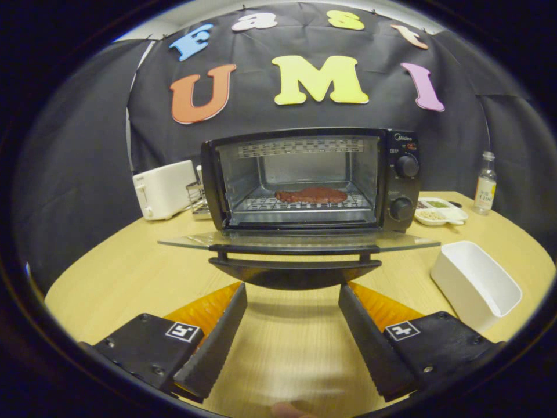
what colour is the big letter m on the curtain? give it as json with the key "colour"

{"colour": "yellow"}

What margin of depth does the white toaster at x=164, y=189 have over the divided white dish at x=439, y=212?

152 mm

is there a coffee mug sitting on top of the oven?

no, nothing's on top of it

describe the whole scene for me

a black toaster oven sits on a light wooden table with its door open and a reddish-brown piece of food on the rack inside. around it are a white appliance on the left, and a white dish, a clear bottle and an empty white container on the right. behind it all is a dark curtain with colourful letters spelling "fast umi", and two gripper fingers show at the bottom.

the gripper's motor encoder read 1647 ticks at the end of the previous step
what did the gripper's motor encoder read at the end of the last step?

1647 ticks

